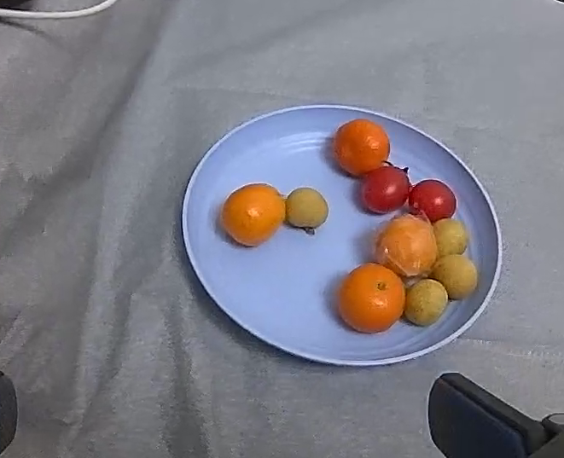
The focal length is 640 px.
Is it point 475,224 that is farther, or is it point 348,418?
point 475,224

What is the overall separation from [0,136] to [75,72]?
0.245 feet

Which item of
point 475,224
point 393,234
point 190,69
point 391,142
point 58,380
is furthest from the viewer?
point 190,69

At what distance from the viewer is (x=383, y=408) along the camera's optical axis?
331 mm

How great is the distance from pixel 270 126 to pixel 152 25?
0.359 ft

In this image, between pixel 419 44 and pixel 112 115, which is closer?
pixel 112 115

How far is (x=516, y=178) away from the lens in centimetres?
44.7

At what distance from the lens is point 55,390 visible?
30.5cm

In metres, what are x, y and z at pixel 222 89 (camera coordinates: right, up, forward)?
(-0.045, 0.106, 0.477)

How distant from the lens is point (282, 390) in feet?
1.092

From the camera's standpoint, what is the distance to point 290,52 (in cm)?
50.8

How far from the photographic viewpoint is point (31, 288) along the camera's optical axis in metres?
0.290

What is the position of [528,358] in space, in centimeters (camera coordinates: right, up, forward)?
(14.9, -7.7, 35.6)

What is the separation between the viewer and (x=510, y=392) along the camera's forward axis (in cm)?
34.1

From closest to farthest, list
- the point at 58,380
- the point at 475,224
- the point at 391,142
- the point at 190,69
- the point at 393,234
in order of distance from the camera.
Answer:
the point at 58,380 < the point at 393,234 < the point at 475,224 < the point at 391,142 < the point at 190,69

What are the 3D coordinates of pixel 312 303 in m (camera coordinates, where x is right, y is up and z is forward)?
(0.018, -0.043, 0.365)

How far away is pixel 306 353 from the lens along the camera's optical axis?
32.8cm

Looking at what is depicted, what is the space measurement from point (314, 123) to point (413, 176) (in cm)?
7.8

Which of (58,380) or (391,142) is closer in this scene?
(58,380)

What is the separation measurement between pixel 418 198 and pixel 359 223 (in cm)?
4.1

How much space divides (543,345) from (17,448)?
302 mm

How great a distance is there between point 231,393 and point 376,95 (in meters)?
0.268

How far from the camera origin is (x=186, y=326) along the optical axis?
34.8 centimetres
